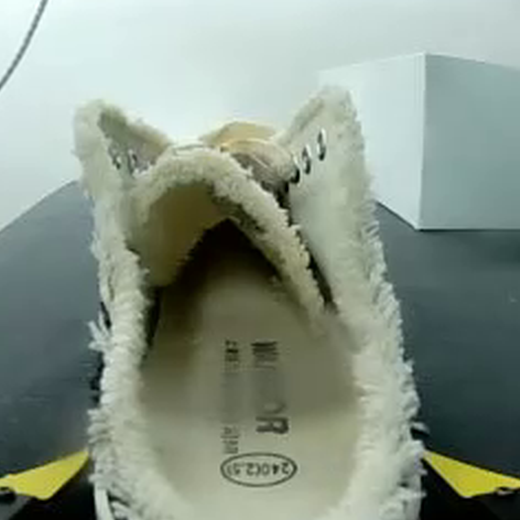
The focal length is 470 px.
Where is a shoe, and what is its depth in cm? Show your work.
Position in the image: (258, 457)
Edge pixels: (99, 394), (411, 376)
Apparent span = √((411 - 99)² + (394 - 376)²) = 313 px
Real span ≈ 6.3 cm
Depth = focal length × real span / apparent span = 470 × 6.3 / 313 = 9.5 cm
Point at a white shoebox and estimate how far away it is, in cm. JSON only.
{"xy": [479, 146], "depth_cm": 32.7}
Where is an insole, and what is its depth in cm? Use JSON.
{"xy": [247, 402], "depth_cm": 12.2}
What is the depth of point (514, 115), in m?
0.316
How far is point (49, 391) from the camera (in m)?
0.168
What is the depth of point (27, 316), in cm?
23.1
